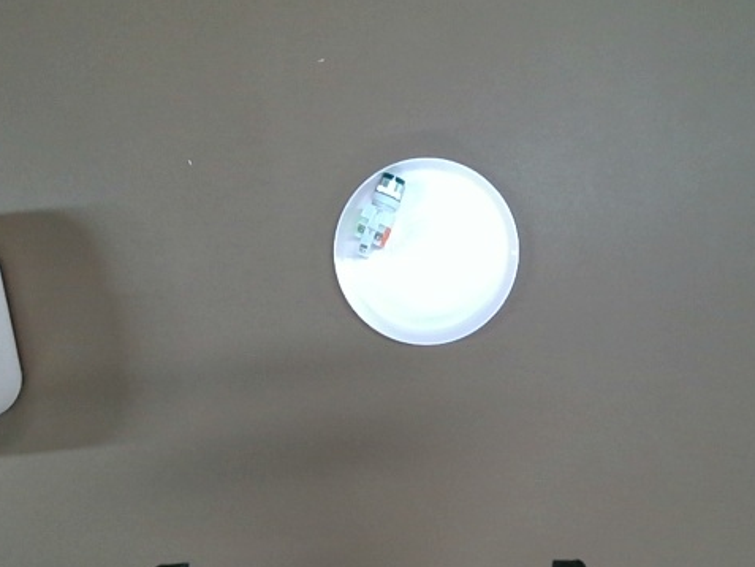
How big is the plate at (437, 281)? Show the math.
Actual size ≈ 18.4 cm
Edges: (426, 159), (426, 344)
Size in the image = 344 - 159 = 185 px
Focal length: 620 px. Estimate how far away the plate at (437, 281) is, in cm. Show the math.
Distance from the camera = focal length × actual size / size in the image = 620 × 18.4 / 185 = 61.7 cm
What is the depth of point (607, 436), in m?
0.647
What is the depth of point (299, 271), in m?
0.633
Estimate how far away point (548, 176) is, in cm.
60.9
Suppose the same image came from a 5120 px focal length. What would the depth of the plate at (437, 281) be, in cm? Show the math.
Distance from the camera = focal length × actual size / size in the image = 5120 × 18.4 / 185 = 509.2 cm
